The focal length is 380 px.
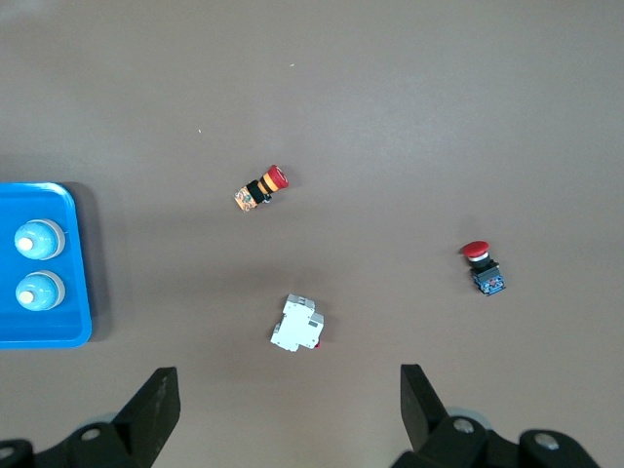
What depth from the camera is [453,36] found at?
529 mm

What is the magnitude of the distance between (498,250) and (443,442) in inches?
21.57

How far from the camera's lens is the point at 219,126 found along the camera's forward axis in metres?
0.561

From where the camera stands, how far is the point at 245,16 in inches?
20.96

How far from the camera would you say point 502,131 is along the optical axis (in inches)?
21.67

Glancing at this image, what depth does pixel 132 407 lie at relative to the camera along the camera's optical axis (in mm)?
118

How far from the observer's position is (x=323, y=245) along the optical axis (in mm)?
590

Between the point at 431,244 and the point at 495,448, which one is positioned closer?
the point at 495,448

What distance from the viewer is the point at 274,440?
2.150 ft

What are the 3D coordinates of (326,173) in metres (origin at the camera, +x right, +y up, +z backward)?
(0.018, 0.094, -0.569)

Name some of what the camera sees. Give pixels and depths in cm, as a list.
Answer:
- orange-red button (261, 188): 54.9 cm
- white breaker (298, 324): 57.5 cm
- red push button (483, 266): 56.2 cm

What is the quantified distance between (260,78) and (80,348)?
534 mm

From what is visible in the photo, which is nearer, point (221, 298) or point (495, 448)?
point (495, 448)

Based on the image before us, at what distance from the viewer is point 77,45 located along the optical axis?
21.49 inches

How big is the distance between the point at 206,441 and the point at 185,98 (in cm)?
57.4

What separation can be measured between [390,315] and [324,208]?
0.669ft

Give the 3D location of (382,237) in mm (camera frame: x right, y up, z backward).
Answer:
(106, -3, -585)

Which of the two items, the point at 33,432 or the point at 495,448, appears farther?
the point at 33,432
